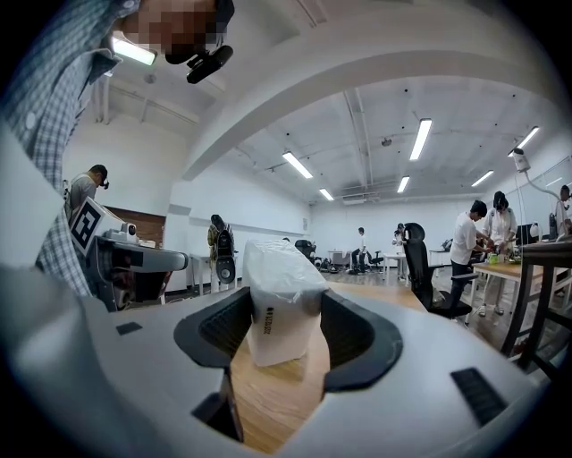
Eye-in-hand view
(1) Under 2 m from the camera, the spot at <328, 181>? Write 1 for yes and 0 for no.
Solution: 0
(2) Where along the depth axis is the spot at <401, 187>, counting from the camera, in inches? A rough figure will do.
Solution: 134 in
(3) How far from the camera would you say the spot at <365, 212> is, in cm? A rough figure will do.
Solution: 512 cm
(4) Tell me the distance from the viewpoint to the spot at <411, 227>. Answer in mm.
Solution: 914 mm
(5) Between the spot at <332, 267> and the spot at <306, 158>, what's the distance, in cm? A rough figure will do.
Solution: 372 cm
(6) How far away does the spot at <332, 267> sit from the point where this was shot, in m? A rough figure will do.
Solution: 4.66 m
